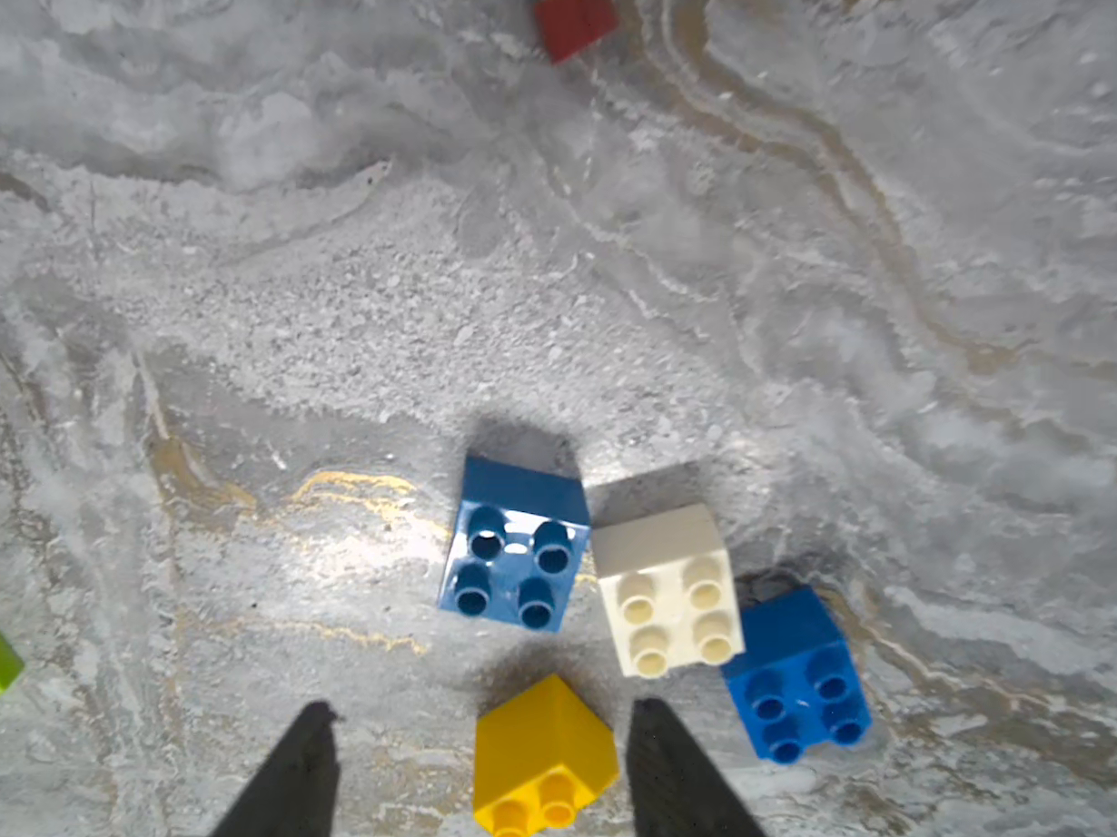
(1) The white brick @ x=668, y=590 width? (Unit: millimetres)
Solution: About 32 mm.
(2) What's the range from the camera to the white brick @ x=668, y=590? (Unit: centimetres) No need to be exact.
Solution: About 15 cm.
